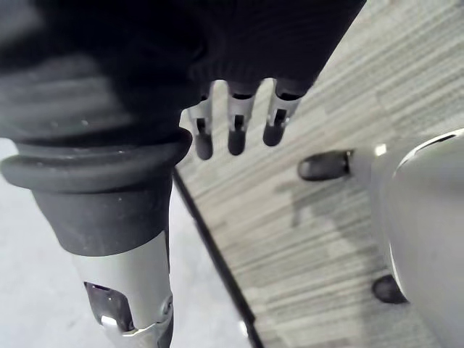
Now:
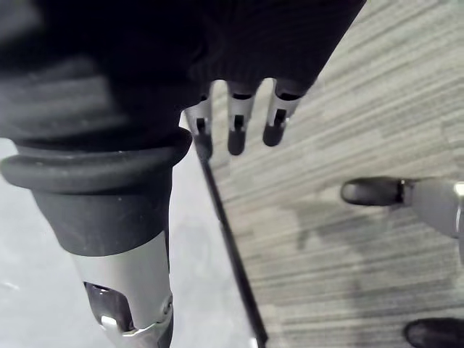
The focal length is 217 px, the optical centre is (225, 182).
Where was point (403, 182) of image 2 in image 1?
[349, 153]
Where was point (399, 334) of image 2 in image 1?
[368, 292]
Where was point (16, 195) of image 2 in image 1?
out of view
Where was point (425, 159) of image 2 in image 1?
[366, 129]
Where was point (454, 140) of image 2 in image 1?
[390, 106]
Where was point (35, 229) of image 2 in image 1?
out of view
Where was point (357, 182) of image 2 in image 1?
[310, 159]
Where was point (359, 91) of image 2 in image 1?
hidden
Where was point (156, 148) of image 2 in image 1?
on the gripper
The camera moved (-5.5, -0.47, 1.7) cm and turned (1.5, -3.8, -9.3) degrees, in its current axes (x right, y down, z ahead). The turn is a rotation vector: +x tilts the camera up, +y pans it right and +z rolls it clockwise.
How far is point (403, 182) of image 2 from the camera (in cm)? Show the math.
In image 1: (349, 153)
Lens distortion: small
With the camera's turn undone = (349, 153) rotated by (-1.5, 3.8, 9.3) degrees = (371, 180)
Shift in x = 371 - 403 = -32 px
Pixels from centre = 371 - 225 = 146 px
Depth = (focal length × move right - pixels from centre × move ahead) / shift = (217 × (-5.5) - 146 × 1.7) / (-32) = (-1193.5 - 248.2) / (-32) = -1441.7 / (-32) = 45.1 cm
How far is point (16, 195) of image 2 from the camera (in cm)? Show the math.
In image 1: out of view, so can't triangulate
Estimated depth ≈ 27.4 cm
